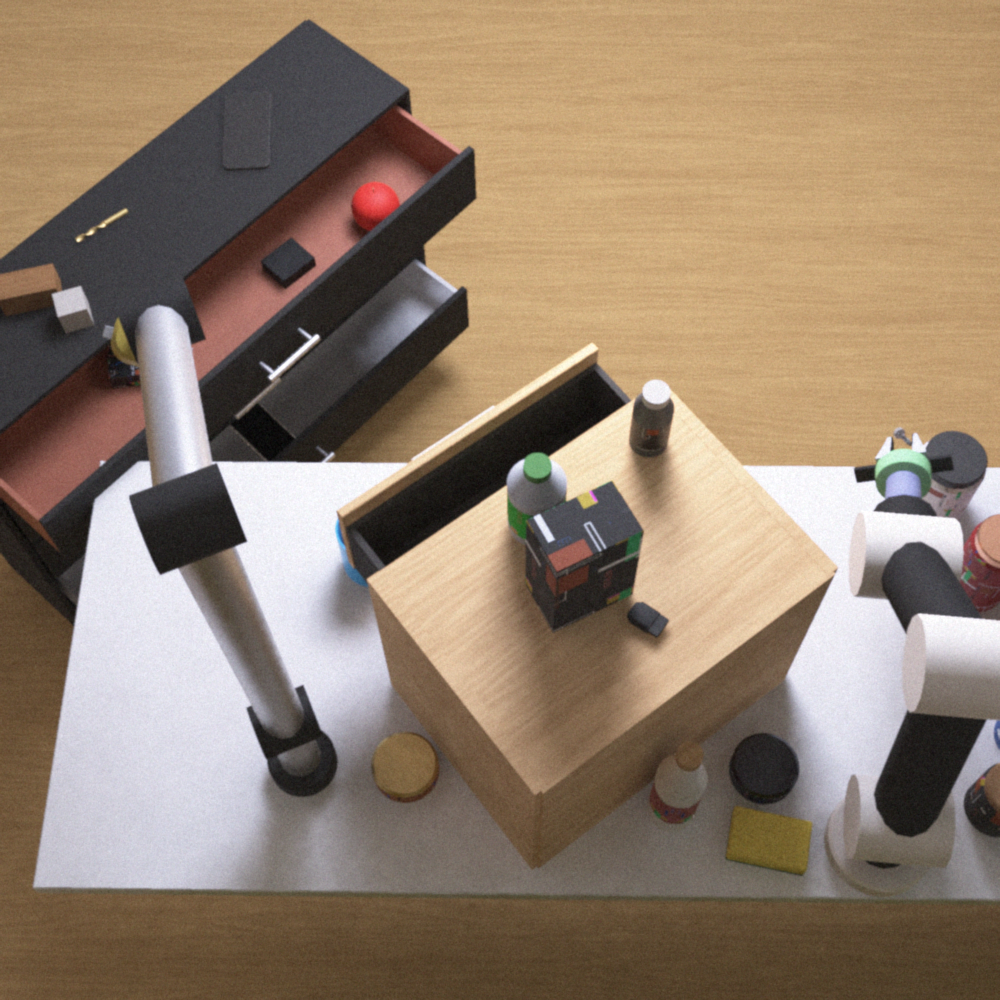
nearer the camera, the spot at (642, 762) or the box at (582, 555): box at (582, 555)
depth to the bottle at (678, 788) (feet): 5.5
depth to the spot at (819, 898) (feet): 5.8
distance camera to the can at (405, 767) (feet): 6.0
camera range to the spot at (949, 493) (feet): 6.2
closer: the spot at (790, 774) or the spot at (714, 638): spot at (714, 638)
